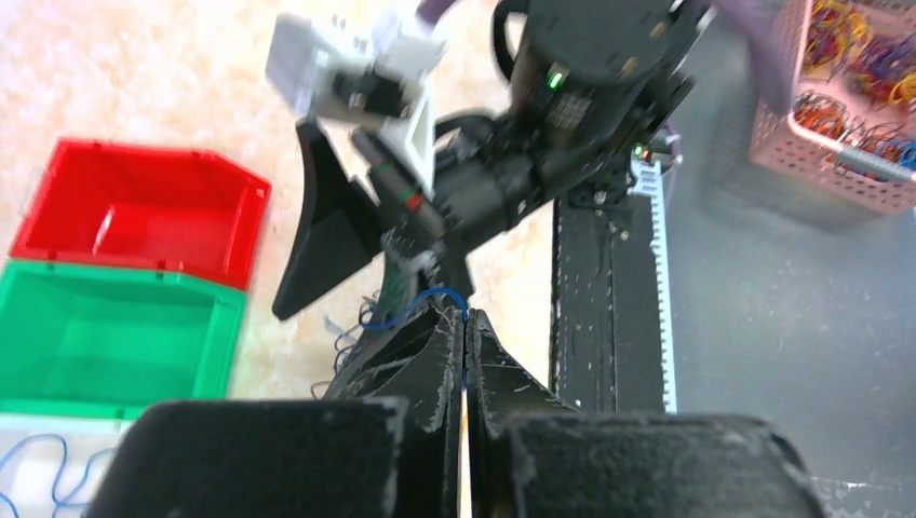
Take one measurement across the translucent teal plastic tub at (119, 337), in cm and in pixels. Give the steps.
True size ≈ 12.3 cm
Opposite edges: (114, 419), (124, 269)
Size in pixels = sqrt((124 - 114)^2 + (419 - 269)^2) = 150 px
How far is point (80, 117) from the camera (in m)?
0.520
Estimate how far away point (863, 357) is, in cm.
52.3
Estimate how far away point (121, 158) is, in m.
0.441
